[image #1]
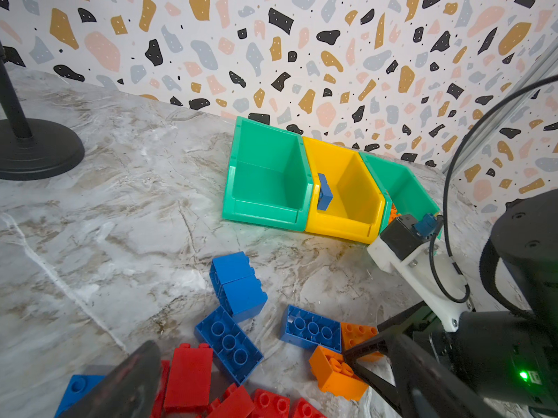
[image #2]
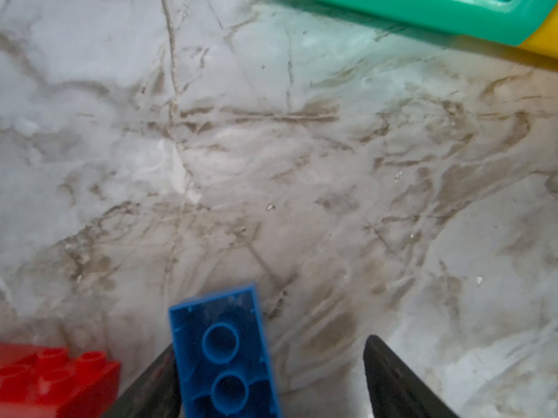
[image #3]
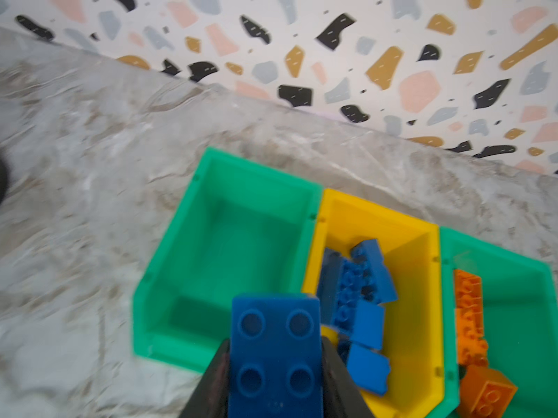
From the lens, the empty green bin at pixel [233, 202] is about 29.2 cm away.
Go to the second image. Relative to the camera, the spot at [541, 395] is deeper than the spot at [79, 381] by 2.3 cm.
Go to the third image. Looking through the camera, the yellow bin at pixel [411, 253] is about 24.6 cm away.
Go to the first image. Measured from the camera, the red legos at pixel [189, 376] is 17.6 cm away.
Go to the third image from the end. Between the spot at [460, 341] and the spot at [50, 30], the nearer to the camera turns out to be the spot at [460, 341].
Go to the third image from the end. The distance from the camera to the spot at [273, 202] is 40.2 cm.
